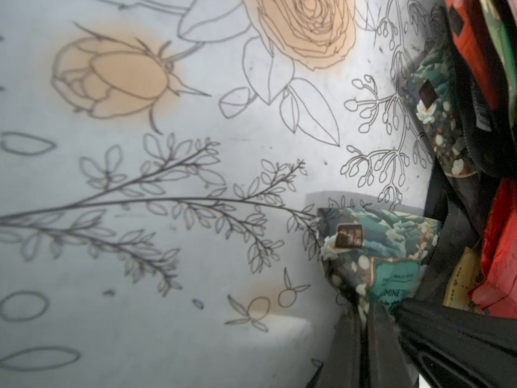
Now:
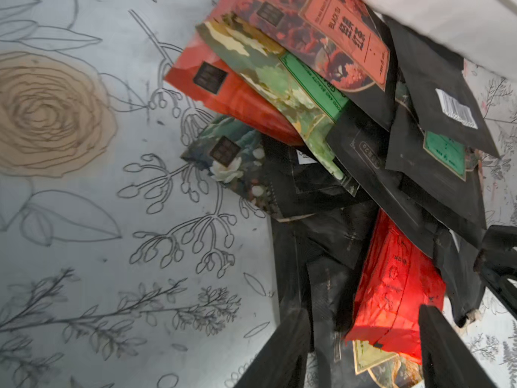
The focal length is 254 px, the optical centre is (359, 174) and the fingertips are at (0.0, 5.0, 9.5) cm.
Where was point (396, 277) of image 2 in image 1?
out of view
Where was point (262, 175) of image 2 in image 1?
[445, 127]
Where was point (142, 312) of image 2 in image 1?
[341, 223]
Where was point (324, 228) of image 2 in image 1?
[468, 193]
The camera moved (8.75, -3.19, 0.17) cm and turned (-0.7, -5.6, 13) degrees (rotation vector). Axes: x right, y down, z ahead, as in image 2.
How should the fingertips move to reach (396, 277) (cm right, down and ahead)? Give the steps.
Same point in image 1: out of view, so can't triangulate
Estimated depth ≈ 12.6 cm
Right of the camera ≈ 1.8 cm
Down from the camera ≈ 4.8 cm
Offset = (right, down, depth) - fingertips = (1.8, 4.8, 12.6) - (0.0, 5.0, 9.5) = (1.8, -0.2, 3.1) cm
Would closing now pinch that exact spot? no
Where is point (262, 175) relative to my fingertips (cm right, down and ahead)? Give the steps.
Same point in image 1: (445, 127)
Lens distortion: small
Corrected for the turn = (445, 127) rotated by (0.7, 5.6, -13) degrees = (460, 100)
Shift in x = 460 - 262 = 198 px
Pixels from centre = 460 - 359 = 101 px
Depth = (focal length * move right - pixels from centre * move ahead) / shift = (254 * 8.75 - 101 * 0.17) / 198 = (2222.5 - 17.17) / 198 = 2205.33 / 198 = 11.1 cm
Right of the camera = (x - centre x) * depth / focal length = (262 - 359) * 11.1 / 254 = -4.2 cm
Down from the camera = (y - centre y) * depth / focal length = (175 - 174) * 11.1 / 254 = 0.0 cm
Offset = (right, down, depth) - fingertips = (-4.2, 0.0, 11.1) - (0.0, 5.0, 9.5) = (-4.2, -5.0, 1.6) cm
Would closing now pinch that exact spot? no
